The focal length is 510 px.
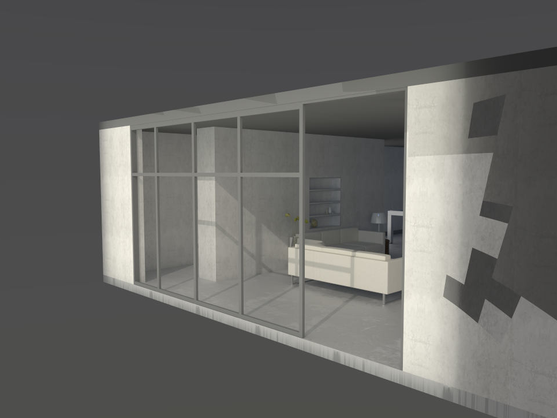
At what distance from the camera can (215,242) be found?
8.29 meters

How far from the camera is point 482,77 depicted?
12.8 ft

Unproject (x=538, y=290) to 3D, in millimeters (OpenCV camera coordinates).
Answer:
(1875, 590, 3675)

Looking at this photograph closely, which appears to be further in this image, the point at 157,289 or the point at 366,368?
the point at 157,289

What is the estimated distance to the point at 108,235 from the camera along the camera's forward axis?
8.72m

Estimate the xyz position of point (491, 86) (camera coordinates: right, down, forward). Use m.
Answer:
(1.61, -0.92, 3.85)

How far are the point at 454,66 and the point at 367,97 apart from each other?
1.07 metres

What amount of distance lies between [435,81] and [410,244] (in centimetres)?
138

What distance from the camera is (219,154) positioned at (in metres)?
8.25

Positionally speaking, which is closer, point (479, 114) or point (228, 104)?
point (479, 114)

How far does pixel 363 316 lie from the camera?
20.6 feet

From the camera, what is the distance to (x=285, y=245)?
9.39 metres

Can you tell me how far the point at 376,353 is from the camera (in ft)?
16.4

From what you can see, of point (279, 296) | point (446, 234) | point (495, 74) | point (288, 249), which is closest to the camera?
point (495, 74)

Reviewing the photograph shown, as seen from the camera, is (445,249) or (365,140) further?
(365,140)

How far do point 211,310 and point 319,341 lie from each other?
1.82 m

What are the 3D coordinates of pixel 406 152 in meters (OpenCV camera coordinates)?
(1.11, -0.49, 4.42)

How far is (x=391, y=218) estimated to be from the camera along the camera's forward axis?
12.7 metres

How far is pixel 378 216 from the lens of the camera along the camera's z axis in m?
10.6

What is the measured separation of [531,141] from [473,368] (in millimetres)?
1826

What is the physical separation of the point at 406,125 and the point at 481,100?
682 mm

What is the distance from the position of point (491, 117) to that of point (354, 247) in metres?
5.86

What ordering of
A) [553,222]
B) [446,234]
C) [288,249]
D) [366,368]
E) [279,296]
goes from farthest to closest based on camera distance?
[288,249] → [279,296] → [366,368] → [446,234] → [553,222]
